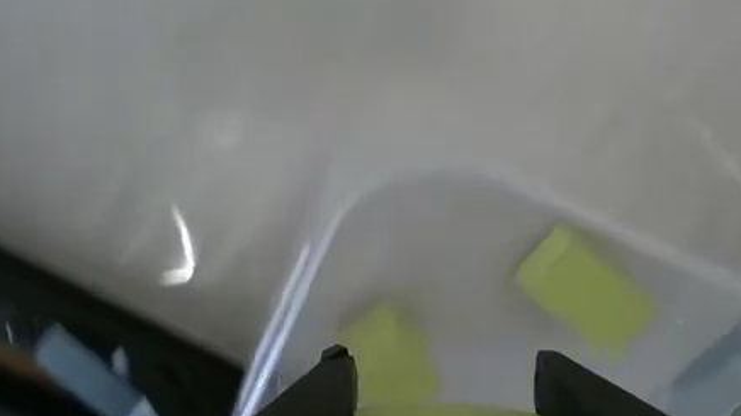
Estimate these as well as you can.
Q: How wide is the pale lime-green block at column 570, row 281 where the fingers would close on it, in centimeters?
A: 3.3
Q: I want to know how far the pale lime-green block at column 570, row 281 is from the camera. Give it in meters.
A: 0.248
